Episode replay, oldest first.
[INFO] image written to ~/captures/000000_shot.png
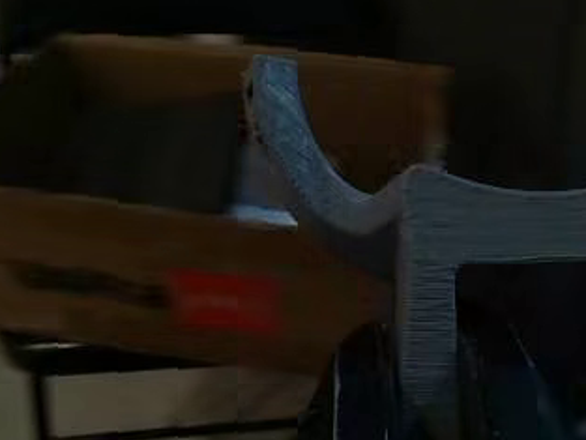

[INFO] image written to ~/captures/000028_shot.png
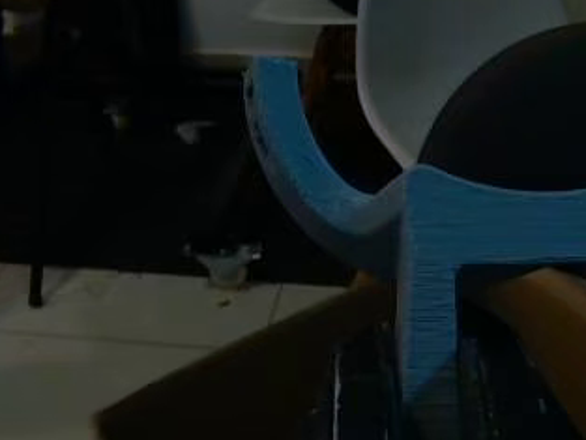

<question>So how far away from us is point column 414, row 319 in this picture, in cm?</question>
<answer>I'd estimate 8.9 centimeters.</answer>
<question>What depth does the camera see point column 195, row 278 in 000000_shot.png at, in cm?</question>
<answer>64.2 centimeters.</answer>
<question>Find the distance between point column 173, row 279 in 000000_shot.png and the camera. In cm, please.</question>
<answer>65.0 centimeters from the camera.</answer>
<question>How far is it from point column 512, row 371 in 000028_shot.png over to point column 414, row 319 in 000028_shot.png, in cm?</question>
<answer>Looks like 1.3 centimeters.</answer>
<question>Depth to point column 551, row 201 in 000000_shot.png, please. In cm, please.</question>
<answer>I'd estimate 9.5 centimeters.</answer>
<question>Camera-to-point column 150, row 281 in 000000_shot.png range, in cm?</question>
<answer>Roughly 66.0 centimeters.</answer>
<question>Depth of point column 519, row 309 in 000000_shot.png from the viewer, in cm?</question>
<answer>Around 10.5 centimeters.</answer>
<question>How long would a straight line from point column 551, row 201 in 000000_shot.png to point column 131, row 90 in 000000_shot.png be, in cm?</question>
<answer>Best guess: 87.5 centimeters.</answer>
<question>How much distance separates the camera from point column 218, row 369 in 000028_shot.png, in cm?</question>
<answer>46.3 centimeters from the camera.</answer>
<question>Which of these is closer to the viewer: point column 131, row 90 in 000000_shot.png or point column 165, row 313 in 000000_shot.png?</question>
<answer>Point column 165, row 313 in 000000_shot.png, I think.</answer>
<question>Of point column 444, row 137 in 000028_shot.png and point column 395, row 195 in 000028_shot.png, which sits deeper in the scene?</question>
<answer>point column 444, row 137 in 000028_shot.png</answer>
